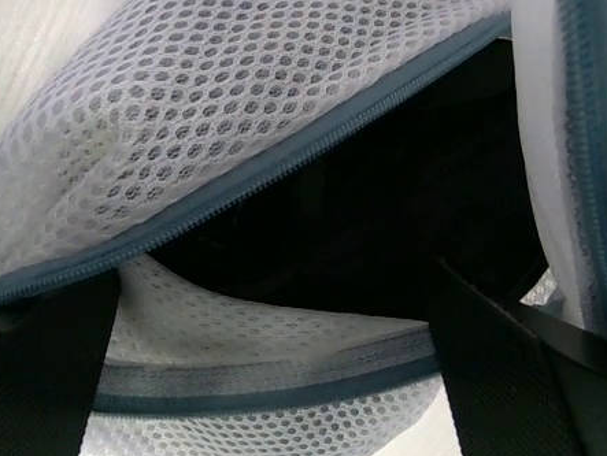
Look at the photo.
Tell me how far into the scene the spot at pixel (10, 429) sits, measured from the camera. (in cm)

9.2 centimetres.

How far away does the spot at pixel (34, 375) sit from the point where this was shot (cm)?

10.0 centimetres.

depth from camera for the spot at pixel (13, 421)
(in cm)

9.3 centimetres.

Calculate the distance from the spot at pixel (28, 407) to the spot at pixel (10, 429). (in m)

0.006 metres.

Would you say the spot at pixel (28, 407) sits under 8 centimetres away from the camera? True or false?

False.

